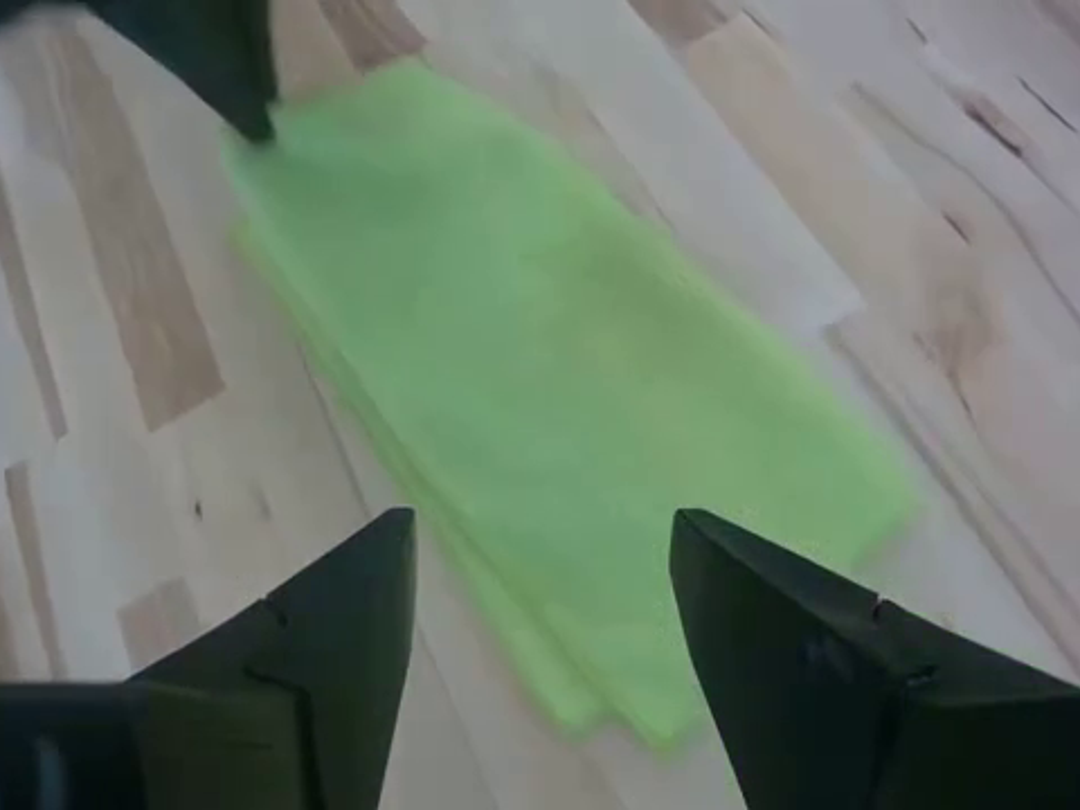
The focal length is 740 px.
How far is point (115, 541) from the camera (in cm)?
35.2
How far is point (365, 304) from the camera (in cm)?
34.5
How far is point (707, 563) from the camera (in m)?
0.09
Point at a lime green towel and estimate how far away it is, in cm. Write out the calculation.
Pixel: (579, 401)
Edges: (407, 496), (666, 236)
Span in the image = sqrt((666 - 407)**2 + (496 - 236)**2) = 367 px
Physical span ~ 15.8 cm
Distance = focal length * physical span / span in the image = 740 * 15.8 / 367 = 31.9 cm
